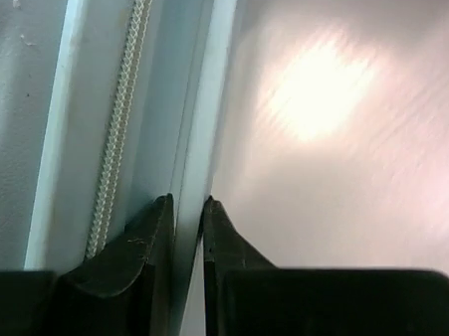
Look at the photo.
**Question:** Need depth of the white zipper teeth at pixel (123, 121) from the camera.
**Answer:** 5.3 inches.

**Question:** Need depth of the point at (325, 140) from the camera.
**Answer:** 8.1 inches.

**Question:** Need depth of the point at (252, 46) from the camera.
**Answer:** 8.3 inches.

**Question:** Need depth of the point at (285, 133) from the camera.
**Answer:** 8.3 inches.

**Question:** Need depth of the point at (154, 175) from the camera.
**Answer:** 5.9 inches.

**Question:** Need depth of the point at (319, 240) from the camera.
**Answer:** 8.2 inches.

